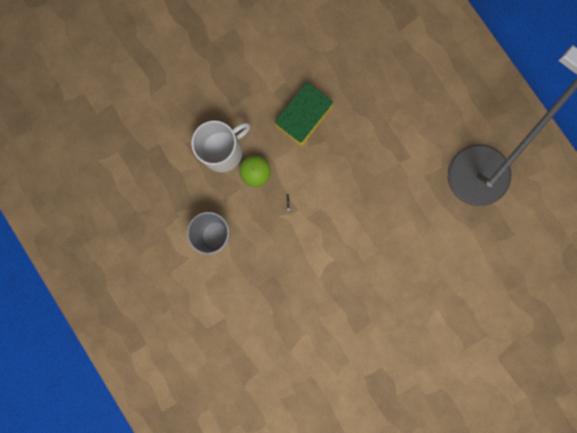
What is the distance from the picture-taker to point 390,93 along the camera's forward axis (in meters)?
1.294

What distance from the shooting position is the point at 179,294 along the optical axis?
128.5 centimetres

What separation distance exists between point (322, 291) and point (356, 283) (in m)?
0.074

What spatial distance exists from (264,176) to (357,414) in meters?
0.528

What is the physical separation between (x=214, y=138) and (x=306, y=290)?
38.3 centimetres

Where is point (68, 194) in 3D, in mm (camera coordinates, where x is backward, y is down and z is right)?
(-1316, -48, -481)

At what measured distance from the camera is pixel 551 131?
1.269 metres

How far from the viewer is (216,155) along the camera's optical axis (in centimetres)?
130.0

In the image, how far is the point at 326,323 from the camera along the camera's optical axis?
126.4cm

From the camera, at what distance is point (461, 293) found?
49.34 inches

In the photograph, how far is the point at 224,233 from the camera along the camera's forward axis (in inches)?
50.64

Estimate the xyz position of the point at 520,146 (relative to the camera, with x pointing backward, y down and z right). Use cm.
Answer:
(-102.1, -11.8, 39.3)

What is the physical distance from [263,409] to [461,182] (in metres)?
0.626

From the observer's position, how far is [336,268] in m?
1.271

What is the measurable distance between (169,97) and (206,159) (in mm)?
162

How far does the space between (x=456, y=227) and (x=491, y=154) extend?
168 millimetres

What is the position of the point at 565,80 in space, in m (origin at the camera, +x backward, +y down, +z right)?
(-1.966, -0.442, 0.904)

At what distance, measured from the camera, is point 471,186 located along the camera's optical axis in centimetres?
125.1
